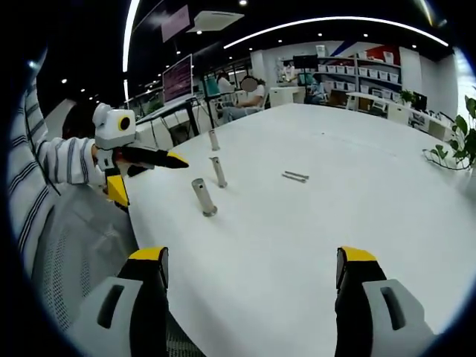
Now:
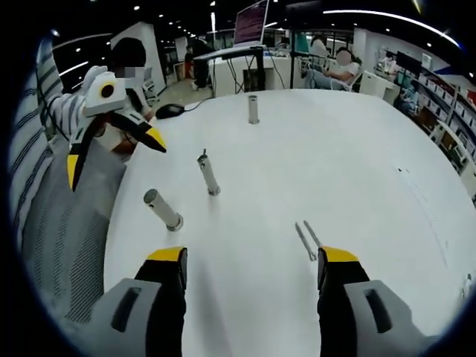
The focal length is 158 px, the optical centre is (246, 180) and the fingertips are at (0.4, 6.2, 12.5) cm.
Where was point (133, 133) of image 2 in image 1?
[151, 160]
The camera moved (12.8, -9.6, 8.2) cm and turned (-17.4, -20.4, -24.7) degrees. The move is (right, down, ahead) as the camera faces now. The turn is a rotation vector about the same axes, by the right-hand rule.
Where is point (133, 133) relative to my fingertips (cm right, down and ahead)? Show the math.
In image 1: (151, 160)
Lens distortion: too large to triangulate
Depth by eye ≈ 19.7 cm
Right of the camera ≈ -18.1 cm
Down from the camera ≈ -7.5 cm
From the fingertips = (right, down, depth) - fingertips = (-18.1, -7.5, 19.7) - (0.4, 6.2, 12.5) = (-18.5, -13.7, 7.2) cm
If I closed now, would that point be between the fingertips? no
